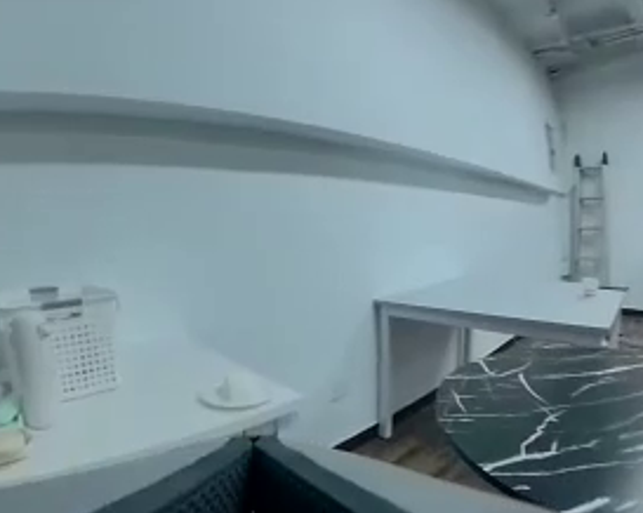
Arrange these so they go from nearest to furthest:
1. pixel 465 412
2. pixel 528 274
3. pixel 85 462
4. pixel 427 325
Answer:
pixel 85 462 < pixel 465 412 < pixel 427 325 < pixel 528 274

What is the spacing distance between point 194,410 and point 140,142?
0.797 m

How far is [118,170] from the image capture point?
3.015ft

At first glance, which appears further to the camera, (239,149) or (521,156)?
(521,156)

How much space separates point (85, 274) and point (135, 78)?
0.564m

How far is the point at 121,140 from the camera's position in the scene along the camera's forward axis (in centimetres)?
91.7

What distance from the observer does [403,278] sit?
1.849 meters

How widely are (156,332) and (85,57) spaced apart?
2.680ft

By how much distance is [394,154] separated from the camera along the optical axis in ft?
5.757

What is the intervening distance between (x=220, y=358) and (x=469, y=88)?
2.225 meters

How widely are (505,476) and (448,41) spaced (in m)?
2.320

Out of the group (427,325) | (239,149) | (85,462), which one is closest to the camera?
(85,462)

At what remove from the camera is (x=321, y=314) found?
1.467 meters

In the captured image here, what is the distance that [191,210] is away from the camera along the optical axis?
108.2cm

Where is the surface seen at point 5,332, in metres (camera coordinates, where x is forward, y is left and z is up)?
(0.472, 0.550, -0.140)

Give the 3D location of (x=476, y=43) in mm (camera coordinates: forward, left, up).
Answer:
(2317, -1167, 1519)

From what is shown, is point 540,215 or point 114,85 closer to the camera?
point 114,85

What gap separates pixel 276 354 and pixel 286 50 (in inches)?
44.03

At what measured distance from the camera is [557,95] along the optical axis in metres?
3.809

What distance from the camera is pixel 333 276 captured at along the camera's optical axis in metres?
1.510

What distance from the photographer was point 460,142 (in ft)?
6.542

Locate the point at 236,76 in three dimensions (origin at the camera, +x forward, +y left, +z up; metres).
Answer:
(1.018, 0.251, 0.567)

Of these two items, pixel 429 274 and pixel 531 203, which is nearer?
pixel 429 274
